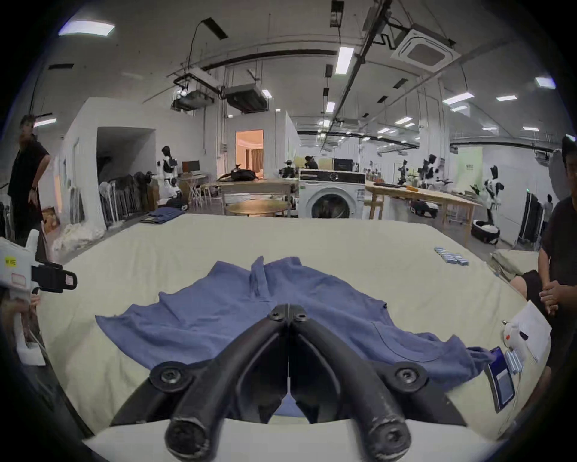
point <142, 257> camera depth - 48.8 cm
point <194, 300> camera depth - 33.3 cm
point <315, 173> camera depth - 137.7 cm
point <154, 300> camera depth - 31.7 cm
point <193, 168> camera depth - 483.7 cm
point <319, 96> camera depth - 647.1 cm
